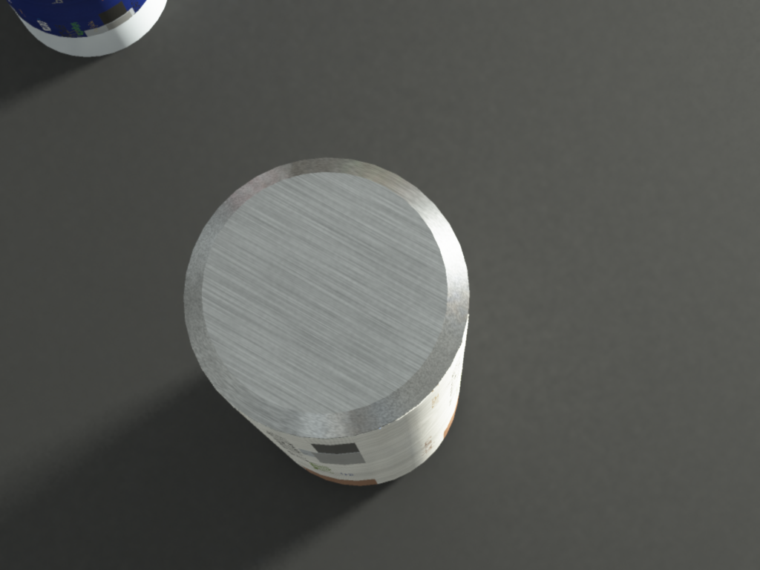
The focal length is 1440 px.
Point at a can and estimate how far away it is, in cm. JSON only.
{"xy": [333, 316], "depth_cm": 26.1}
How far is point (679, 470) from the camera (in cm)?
38.6
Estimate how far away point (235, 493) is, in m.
0.389
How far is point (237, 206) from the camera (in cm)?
26.7
